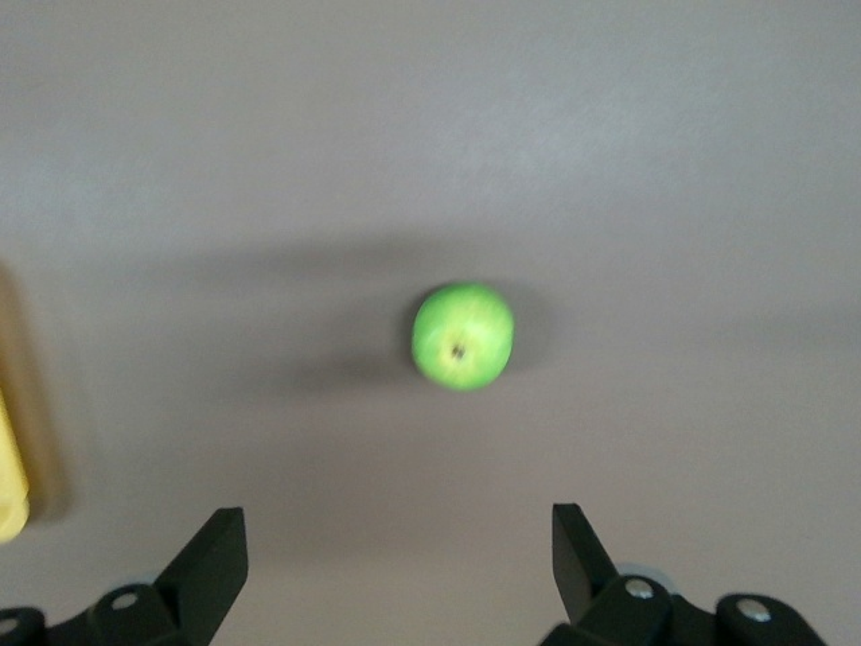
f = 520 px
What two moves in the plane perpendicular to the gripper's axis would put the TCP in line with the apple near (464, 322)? 3.5 cm right; 3.7 cm up
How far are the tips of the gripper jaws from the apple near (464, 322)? About 22.4 cm
